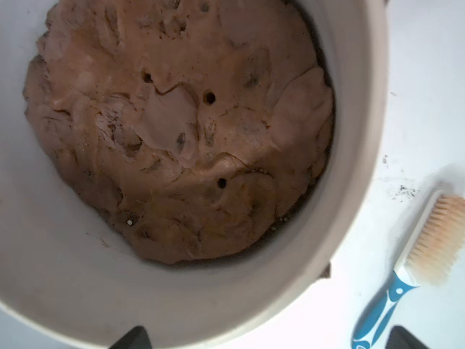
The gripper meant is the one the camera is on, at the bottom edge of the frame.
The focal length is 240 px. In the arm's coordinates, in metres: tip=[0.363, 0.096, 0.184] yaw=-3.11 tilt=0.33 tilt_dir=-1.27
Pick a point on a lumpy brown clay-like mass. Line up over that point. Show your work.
Lumpy brown clay-like mass: pixel (177, 127)
Spot straight below the gripper: (283, 224)
Gap right in the picture ≈ -0.062 m
Gap up in the picture ≈ 0.082 m
Picture right, in the arm's axes = (cos(yaw), sin(yaw)) = (cos(-3.11), sin(-3.11)) = (-1.000, -0.032)
Picture up, in the arm's axes = (-sin(yaw), cos(yaw)) = (0.032, -1.000)
Move = gap right × picture right + gap up × picture up = -0.062 × (-1.000, -0.032) + 0.082 × (0.032, -1.000) = (0.065, -0.080) m
Goal = tip + move = (0.363, 0.096) + (0.065, -0.080) = (0.428, 0.016) m
Length of the move = √(0.065² + (-0.080)²) = 0.103 m
Lined up before the move (within 0.02 m)? 0.103 ≥ 0.02, so no
